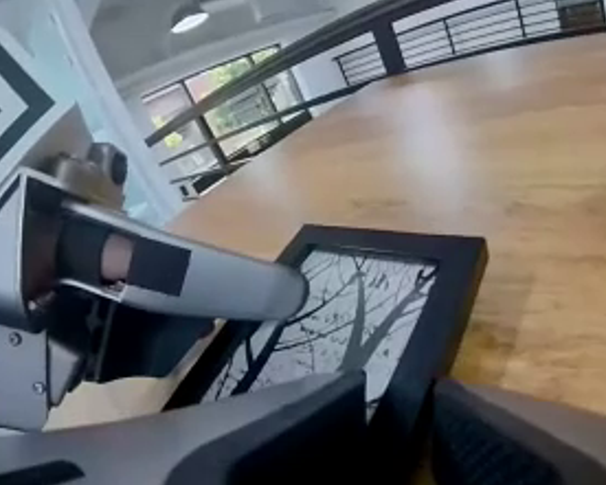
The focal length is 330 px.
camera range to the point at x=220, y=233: 38cm.
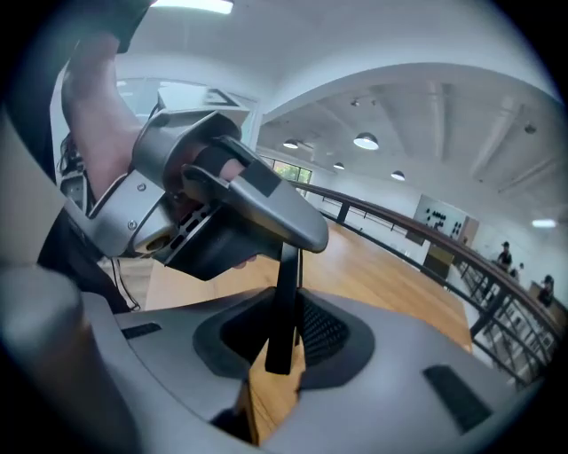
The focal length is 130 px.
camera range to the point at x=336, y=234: 74cm.
